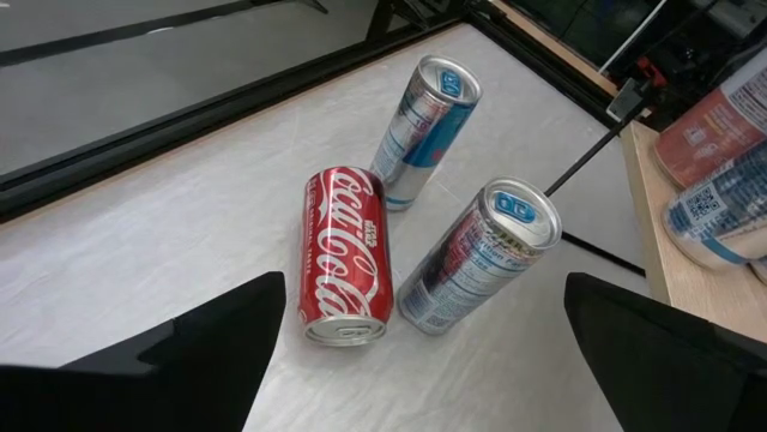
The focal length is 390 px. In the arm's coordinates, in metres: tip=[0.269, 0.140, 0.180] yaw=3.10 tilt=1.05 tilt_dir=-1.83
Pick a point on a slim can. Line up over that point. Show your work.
Slim can: at (714, 217)
Where the gripper would land: (303, 419)
Gap right in the picture ≈ 0.186 m
Gap up in the picture ≈ 0.081 m
Picture right, in the arm's axes = (cos(yaw), sin(yaw)) = (cos(3.10), sin(3.10)) = (-0.999, 0.042)
Picture up, in the arm's axes = (-sin(yaw), cos(yaw)) = (-0.042, -0.999)
Move = gap right * picture right + gap up * picture up = 0.186 * (-0.999, 0.042) + 0.081 * (-0.042, -0.999) = (-0.189, -0.073) m
Target = tip + move = (0.269, 0.140) + (-0.189, -0.073) = (0.080, 0.067) m
Distance to move = sqrt((-0.189)^2 + (-0.073)^2) = 0.203 m
Lined up already (within 0.02 m)? 0.203 >= 0.02, so no
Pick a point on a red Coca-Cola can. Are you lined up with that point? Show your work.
Red Coca-Cola can: at (348, 293)
Where the gripper would land: (303, 419)
Gap right in the picture ≈ 0.008 m
Gap up in the picture ≈ 0.058 m
Picture right, in the arm's axes = (cos(yaw), sin(yaw)) = (cos(3.10), sin(3.10)) = (-0.999, 0.042)
Picture up, in the arm's axes = (-sin(yaw), cos(yaw)) = (-0.042, -0.999)
Move = gap right * picture right + gap up * picture up = 0.008 * (-0.999, 0.042) + 0.058 * (-0.042, -0.999) = (-0.010, -0.058) m
Target = tip + move = (0.269, 0.140) + (-0.010, -0.058) = (0.259, 0.082) m
Distance to move = sqrt((-0.010)^2 + (-0.058)^2) = 0.059 m
Lined up (within 0.02 m)? 0.059 >= 0.02, so no
